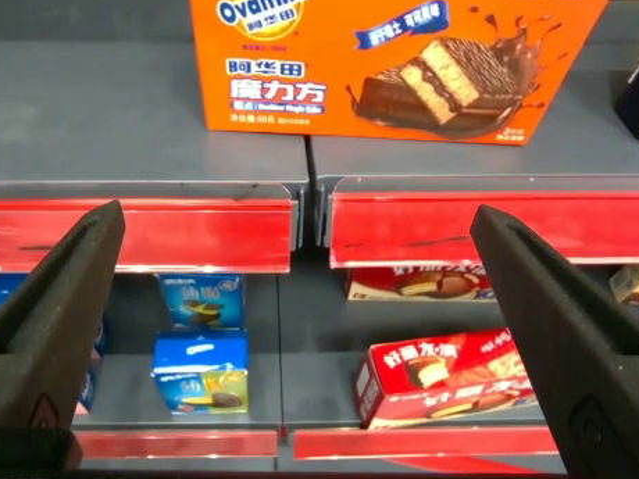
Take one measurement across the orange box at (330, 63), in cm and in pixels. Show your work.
True span: about 17.1 cm
Opposite edges: (197, 63), (573, 63)
Span in pixels = 573 - 197 = 376 px
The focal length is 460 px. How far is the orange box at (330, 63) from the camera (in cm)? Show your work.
Distance = focal length * true span / span in pixels = 460 * 17.1 / 376 = 20.9 cm
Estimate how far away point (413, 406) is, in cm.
47.7
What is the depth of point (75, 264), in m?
0.096
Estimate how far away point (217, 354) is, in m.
0.473
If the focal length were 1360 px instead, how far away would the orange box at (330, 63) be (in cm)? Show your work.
Distance = focal length * true span / span in pixels = 1360 * 17.1 / 376 = 61.9 cm
